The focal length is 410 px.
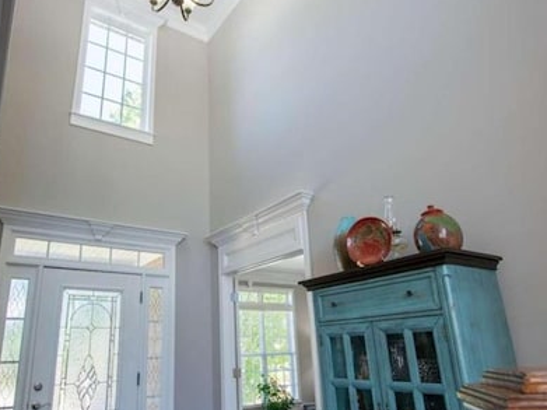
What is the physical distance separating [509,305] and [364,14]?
2.43 m

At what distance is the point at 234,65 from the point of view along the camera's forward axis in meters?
5.12

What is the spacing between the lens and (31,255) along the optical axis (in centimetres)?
357

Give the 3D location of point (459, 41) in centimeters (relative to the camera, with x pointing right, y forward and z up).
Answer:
(112, 270, 99)

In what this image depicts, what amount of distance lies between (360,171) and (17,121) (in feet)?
11.0

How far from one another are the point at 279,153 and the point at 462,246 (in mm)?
2083

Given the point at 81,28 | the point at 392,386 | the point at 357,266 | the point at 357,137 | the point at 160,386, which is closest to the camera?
the point at 392,386

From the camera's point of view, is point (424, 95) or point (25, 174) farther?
point (25, 174)

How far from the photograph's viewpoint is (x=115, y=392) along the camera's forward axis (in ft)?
11.9

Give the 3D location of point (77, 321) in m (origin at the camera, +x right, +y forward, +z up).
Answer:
(-1.88, 3.65, -1.11)

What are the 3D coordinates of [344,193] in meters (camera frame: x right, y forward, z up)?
(0.54, 3.25, 0.08)

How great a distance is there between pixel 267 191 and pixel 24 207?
236 cm

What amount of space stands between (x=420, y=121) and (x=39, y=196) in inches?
135

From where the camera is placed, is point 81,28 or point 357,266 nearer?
point 357,266

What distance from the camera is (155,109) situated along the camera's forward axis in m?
5.02

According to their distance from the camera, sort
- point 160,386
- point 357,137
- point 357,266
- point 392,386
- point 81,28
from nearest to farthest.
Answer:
point 392,386 → point 357,266 → point 357,137 → point 160,386 → point 81,28

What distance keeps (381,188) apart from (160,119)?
3.12 metres

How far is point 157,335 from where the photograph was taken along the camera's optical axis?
13.4 ft

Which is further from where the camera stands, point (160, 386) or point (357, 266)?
point (160, 386)

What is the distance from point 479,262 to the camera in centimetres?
218

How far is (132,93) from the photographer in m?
5.03

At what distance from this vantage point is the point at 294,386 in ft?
26.7

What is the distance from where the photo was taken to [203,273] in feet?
15.1
